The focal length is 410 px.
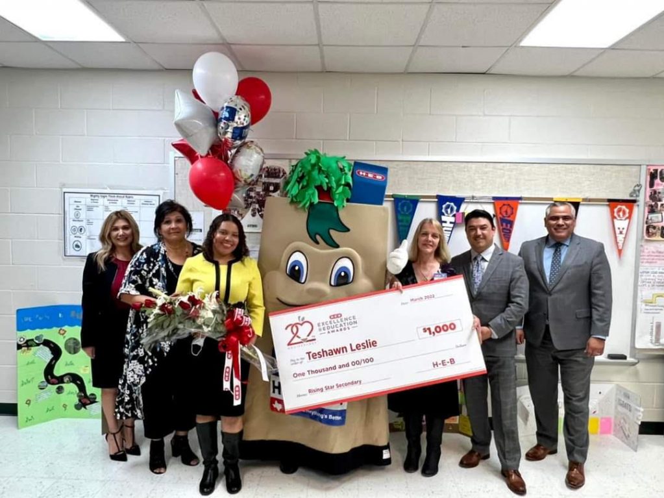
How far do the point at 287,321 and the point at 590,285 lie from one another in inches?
65.3

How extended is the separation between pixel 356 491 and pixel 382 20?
2417 millimetres

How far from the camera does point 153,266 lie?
2132mm

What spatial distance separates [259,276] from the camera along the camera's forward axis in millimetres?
2123

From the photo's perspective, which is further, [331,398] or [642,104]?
[642,104]

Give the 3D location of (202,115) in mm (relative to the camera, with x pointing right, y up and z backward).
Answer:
(-666, 683, -2096)

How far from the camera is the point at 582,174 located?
2.70 metres

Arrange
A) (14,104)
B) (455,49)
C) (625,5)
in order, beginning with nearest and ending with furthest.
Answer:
1. (625,5)
2. (455,49)
3. (14,104)

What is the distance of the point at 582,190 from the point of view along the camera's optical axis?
270 centimetres

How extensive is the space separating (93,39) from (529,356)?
315 centimetres

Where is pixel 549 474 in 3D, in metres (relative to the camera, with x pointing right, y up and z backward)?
(1.23, -1.27, -2.30)

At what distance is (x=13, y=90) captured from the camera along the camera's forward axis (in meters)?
2.78

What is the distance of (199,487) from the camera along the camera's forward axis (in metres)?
2.12

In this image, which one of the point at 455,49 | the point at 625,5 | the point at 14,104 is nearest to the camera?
the point at 625,5

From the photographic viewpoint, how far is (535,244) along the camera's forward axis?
2.37m

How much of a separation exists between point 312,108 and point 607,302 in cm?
210

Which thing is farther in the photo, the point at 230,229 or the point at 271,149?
the point at 271,149

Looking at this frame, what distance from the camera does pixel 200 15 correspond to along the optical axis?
6.67 feet

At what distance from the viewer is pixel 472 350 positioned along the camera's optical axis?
6.70 feet

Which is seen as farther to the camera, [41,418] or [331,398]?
[41,418]

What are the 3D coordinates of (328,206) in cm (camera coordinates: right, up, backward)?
(-2, 22, -214)

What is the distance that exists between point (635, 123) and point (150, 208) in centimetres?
331

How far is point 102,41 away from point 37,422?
2524 millimetres
